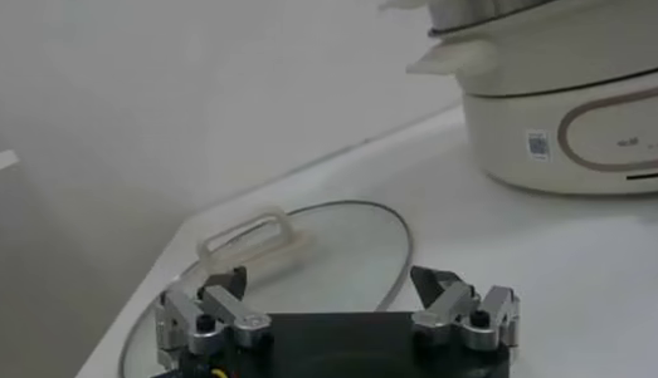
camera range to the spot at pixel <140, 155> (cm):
68.6
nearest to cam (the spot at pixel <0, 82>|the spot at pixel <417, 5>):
spot at pixel <417, 5>
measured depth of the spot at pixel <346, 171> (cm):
60.5
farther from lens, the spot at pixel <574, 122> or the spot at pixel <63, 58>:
spot at pixel <63, 58>
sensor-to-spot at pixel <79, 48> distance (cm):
61.8
